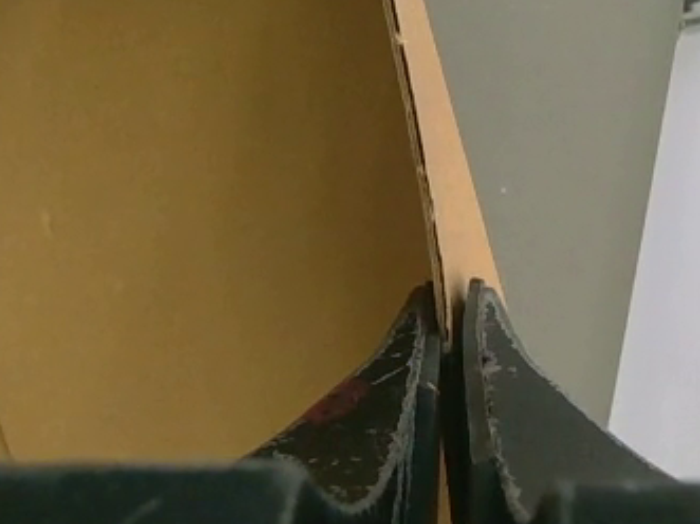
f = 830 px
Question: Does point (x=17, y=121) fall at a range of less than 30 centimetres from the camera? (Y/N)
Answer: Y

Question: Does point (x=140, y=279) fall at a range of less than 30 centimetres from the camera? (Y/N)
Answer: Y

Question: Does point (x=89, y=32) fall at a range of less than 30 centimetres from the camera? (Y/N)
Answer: Y

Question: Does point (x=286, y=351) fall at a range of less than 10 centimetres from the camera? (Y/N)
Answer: N

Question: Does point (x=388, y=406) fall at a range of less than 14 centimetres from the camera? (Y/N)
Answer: Y

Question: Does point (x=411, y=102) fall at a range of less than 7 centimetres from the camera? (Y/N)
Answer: N

